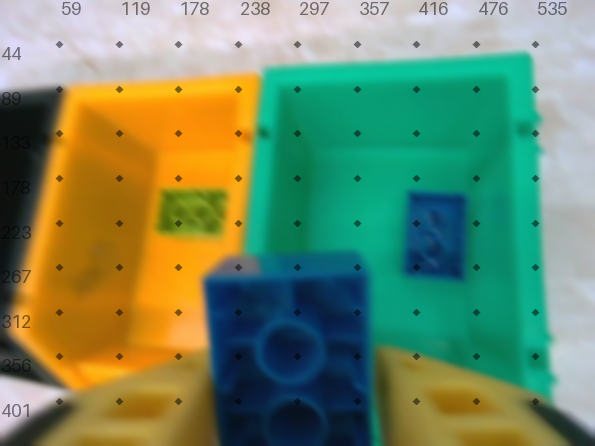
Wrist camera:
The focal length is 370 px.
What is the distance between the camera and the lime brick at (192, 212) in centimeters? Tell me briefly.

The camera is 23.7 cm from the lime brick at (192, 212).

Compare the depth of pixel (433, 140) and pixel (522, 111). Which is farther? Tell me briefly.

Probably pixel (433, 140).

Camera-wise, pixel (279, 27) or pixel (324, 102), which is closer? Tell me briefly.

Looks like pixel (324, 102).

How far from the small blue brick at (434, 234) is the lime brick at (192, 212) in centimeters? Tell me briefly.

Somewhere around 14.8 cm.

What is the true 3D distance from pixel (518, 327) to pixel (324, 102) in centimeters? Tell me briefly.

Approximately 13.2 cm.

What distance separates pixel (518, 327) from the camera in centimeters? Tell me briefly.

The camera is 13.5 cm from pixel (518, 327).

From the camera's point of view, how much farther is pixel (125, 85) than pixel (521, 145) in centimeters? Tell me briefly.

Roughly 5.6 cm.

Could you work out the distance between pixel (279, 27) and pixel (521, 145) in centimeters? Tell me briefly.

Straight line: 20.6 cm.

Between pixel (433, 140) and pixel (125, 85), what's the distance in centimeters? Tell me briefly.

It's about 18.0 cm.

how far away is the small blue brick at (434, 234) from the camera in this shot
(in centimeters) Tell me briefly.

It's roughly 20.1 cm from the lens.

